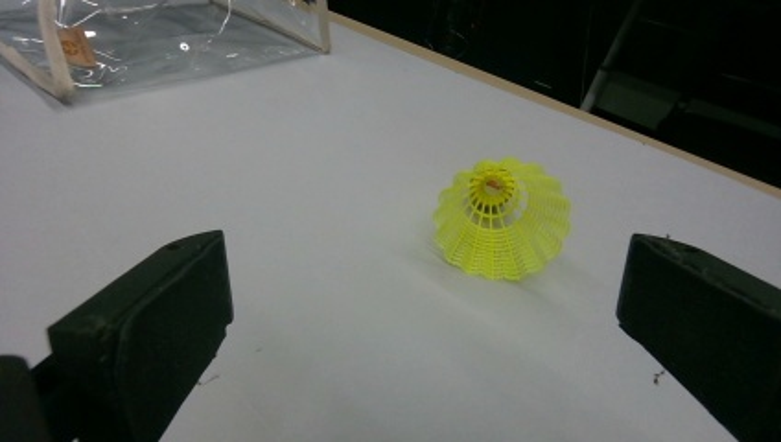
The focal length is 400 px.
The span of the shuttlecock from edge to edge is 0.064 m.
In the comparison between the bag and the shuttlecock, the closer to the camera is the shuttlecock.
